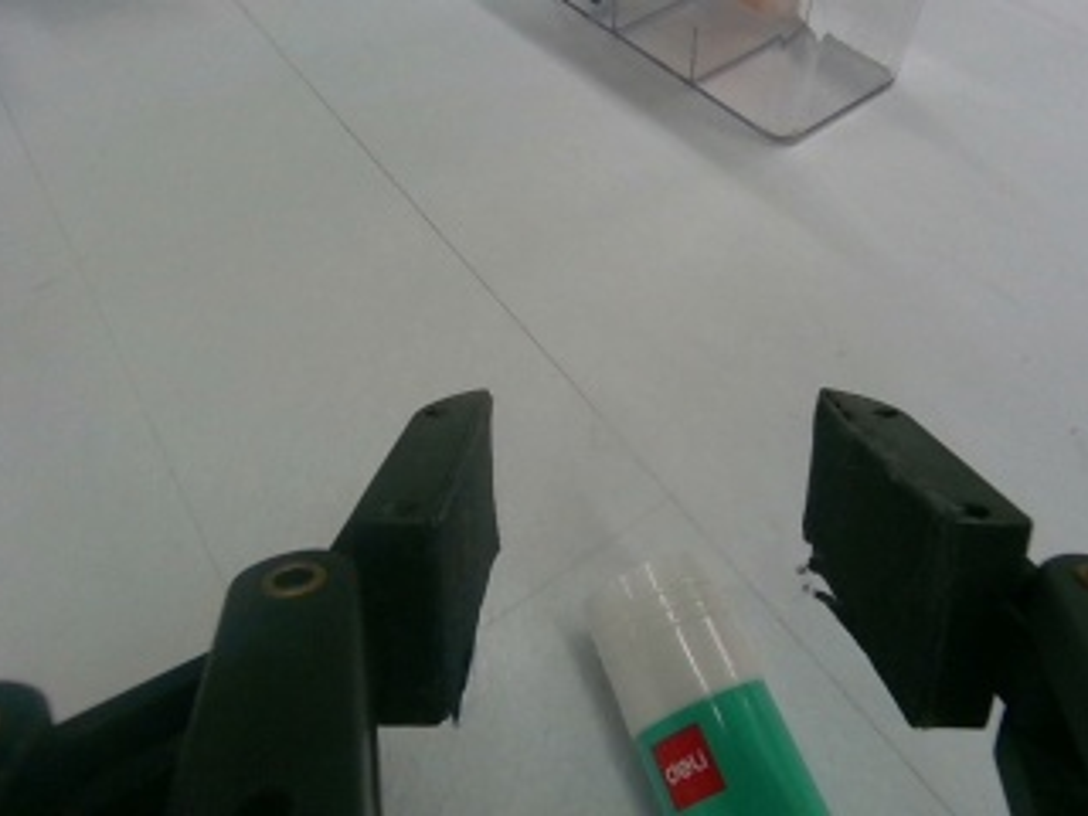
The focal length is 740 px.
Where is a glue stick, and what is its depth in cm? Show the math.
Location: (722, 756)
Edge pixels: (633, 737), (759, 677)
Size in the image = sqrt((759 - 633)^2 + (737 - 677)^2) = 140 px
Real size ≈ 2.4 cm
Depth = focal length * real size / size in the image = 740 * 2.4 / 140 = 12.7 cm
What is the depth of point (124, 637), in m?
0.156
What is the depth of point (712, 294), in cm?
20.2
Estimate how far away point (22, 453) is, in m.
0.182
